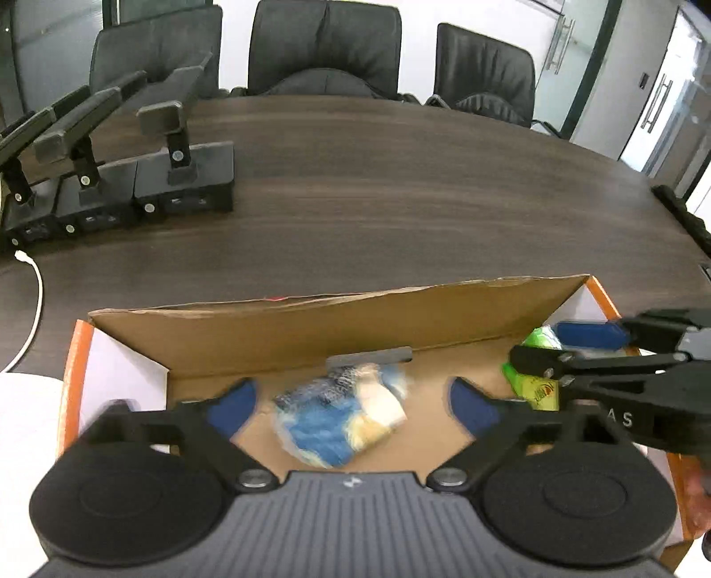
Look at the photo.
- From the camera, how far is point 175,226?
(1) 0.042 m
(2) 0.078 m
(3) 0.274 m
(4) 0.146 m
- (3)
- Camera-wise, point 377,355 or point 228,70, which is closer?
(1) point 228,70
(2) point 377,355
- (2)
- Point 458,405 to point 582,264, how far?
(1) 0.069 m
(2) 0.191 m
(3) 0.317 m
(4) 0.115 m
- (3)
